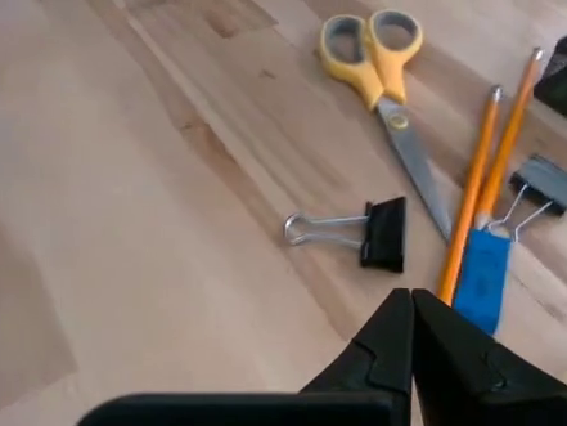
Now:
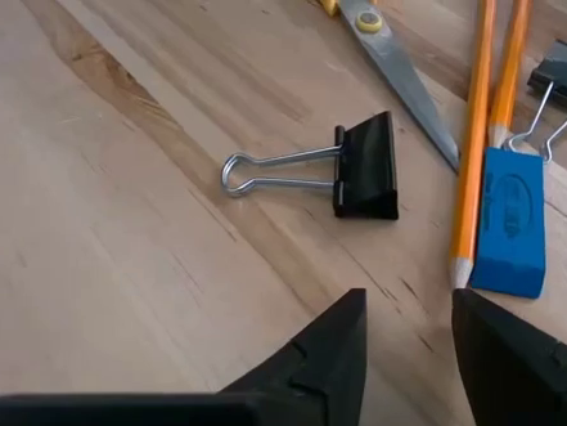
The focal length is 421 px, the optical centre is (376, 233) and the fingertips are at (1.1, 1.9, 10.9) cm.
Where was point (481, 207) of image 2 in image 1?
[461, 271]
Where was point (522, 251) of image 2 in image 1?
[485, 306]
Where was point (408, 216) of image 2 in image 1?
[409, 272]
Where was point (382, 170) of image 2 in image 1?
[396, 238]
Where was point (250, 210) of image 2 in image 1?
[303, 255]
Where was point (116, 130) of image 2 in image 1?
[212, 186]
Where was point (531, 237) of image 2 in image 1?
[493, 297]
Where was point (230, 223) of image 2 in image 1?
[289, 263]
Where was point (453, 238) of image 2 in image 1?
[438, 291]
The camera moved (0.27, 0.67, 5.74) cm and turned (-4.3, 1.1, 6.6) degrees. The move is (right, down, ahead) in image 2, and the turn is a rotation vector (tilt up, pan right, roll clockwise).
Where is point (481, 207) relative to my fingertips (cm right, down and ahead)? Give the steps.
Same point in image 1: (461, 271)
Lens distortion: small
With the camera's turn undone = (461, 271) rotated by (4.3, -1.1, -6.6) degrees = (454, 230)
Parallax in x = 454 - 481 = -27 px
Pixels from centre = 454 - 376 = 78 px
Depth = (focal length · move right - pixels from centre · move ahead) / parallax = (421 · 0.27 - 78 · 5.74) / (-27) = (113.67 - 447.72) / (-27) = -334.05 / (-27) = 12.4 cm
Right of the camera = (x - centre x) · depth / focal length = (481 - 376) · 12.4 / 421 = 3.1 cm
Down from the camera = (y - centre y) · depth / focal length = (207 - 233) · 12.4 / 421 = -0.8 cm
Offset = (right, down, depth) - fingertips = (3.1, -0.8, 12.4) - (1.1, 1.9, 10.9) = (2.0, -2.7, 1.5) cm
Between the fingers? no
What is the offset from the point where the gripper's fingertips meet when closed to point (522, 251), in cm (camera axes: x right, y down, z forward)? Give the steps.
Same point in image 1: (485, 306)
Lens distortion: small
With the camera's turn undone = (485, 306) rotated by (4.3, -1.1, -6.6) degrees = (481, 261)
Parallax in x = 481 - 522 = -41 px
Pixels from centre = 481 - 376 = 105 px
Depth = (focal length · move right - pixels from centre · move ahead) / parallax = (421 · 0.27 - 105 · 5.74) / (-41) = (113.67 - 602.7) / (-41) = -489.03 / (-41) = 11.9 cm
Right of the camera = (x - centre x) · depth / focal length = (522 - 376) · 11.9 / 421 = 4.1 cm
Down from the camera = (y - centre y) · depth / focal length = (251 - 233) · 11.9 / 421 = 0.5 cm
Offset = (right, down, depth) - fingertips = (4.1, 0.5, 11.9) - (1.1, 1.9, 10.9) = (3.0, -1.4, 1.0) cm
Between the fingers? maybe
